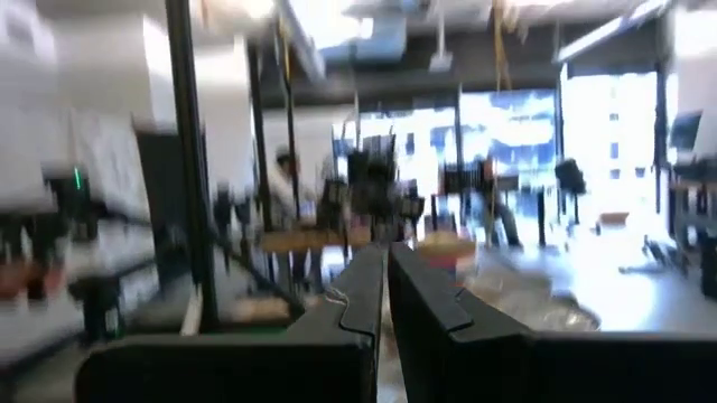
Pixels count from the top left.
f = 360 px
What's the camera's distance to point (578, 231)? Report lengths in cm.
475.5 cm
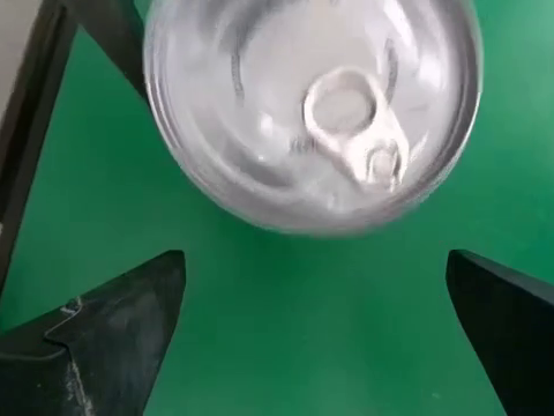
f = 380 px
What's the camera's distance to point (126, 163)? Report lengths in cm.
16.9 cm
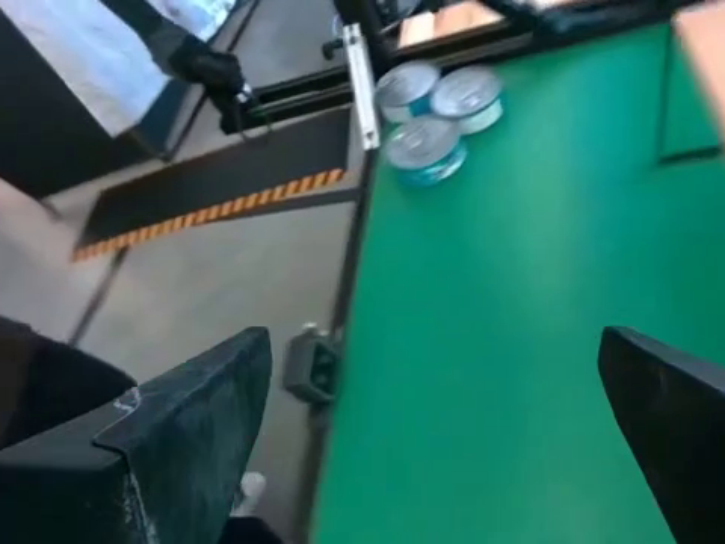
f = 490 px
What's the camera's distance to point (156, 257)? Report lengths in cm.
216.9 cm
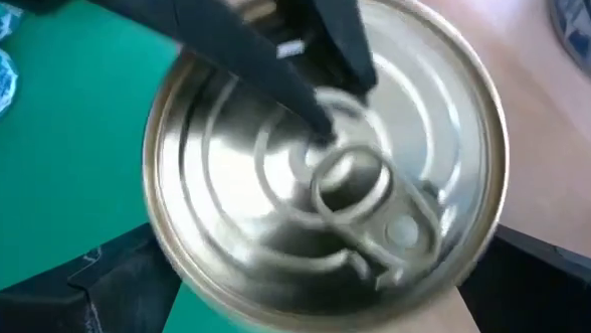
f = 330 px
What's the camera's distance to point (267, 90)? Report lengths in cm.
7.4 cm
